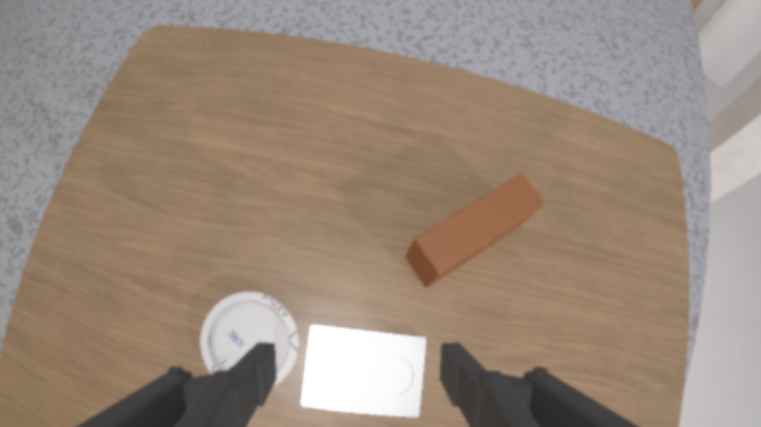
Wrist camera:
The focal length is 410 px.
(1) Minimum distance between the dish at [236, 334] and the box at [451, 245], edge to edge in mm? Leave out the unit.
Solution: 80
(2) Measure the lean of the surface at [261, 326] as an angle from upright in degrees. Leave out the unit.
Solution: 90
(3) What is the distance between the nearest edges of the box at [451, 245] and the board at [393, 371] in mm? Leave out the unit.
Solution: 31
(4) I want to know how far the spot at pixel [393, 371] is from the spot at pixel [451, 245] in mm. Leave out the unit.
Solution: 82
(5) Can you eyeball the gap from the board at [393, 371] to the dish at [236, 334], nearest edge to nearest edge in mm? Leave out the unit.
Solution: 5
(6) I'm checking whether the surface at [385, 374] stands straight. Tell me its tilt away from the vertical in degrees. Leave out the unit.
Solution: 90
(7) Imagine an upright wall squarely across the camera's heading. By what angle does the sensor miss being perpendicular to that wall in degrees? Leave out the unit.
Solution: 22
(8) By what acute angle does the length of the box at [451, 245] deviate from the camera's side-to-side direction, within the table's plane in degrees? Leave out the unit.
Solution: 33
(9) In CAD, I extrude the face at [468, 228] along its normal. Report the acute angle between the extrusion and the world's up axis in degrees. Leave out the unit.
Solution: 0
